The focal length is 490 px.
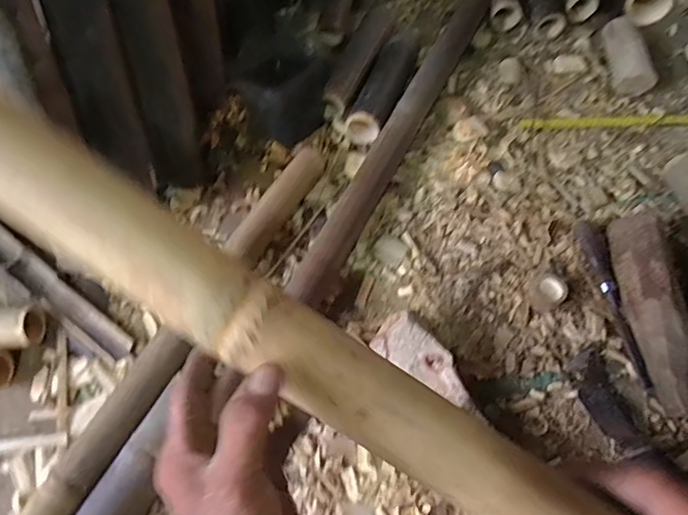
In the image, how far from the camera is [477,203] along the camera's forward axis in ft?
2.336

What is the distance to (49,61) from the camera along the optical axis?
0.557m

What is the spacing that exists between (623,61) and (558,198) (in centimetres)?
29.7

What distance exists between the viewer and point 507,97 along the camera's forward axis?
2.708 feet

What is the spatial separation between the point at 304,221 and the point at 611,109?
55.2 cm

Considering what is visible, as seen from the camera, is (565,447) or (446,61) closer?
(565,447)

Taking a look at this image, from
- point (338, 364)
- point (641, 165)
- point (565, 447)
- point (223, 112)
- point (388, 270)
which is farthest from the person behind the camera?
point (223, 112)

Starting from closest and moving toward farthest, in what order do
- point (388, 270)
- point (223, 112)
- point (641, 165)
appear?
point (388, 270)
point (641, 165)
point (223, 112)

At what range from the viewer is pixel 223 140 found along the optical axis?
2.671ft

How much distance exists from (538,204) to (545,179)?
0.053 metres

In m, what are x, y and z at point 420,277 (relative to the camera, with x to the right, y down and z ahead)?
(0.105, 0.028, 0.668)

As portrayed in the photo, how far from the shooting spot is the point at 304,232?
0.710 meters

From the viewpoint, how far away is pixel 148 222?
286 millimetres

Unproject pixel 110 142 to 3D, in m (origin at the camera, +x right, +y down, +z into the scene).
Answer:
(-0.302, -0.149, 0.638)

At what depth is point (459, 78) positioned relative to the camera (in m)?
0.852

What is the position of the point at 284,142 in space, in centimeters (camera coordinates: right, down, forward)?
(-9.3, -18.2, 77.1)

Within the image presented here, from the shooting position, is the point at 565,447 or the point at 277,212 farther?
the point at 277,212

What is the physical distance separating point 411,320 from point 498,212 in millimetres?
241

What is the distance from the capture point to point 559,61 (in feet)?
2.851

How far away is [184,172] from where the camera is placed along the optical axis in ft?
2.449

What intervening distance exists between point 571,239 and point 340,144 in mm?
381

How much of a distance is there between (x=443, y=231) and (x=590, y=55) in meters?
0.475

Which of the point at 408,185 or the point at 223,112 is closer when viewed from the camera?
the point at 408,185
